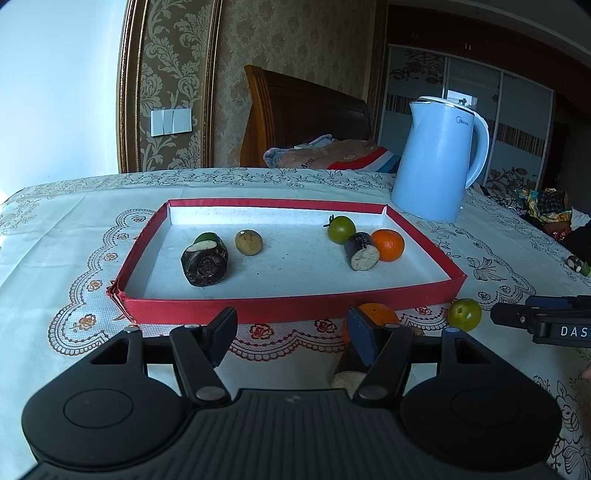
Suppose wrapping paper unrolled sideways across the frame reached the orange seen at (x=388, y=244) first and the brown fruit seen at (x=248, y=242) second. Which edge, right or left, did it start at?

right

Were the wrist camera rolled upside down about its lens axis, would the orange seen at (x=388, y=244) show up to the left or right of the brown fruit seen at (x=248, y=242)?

left

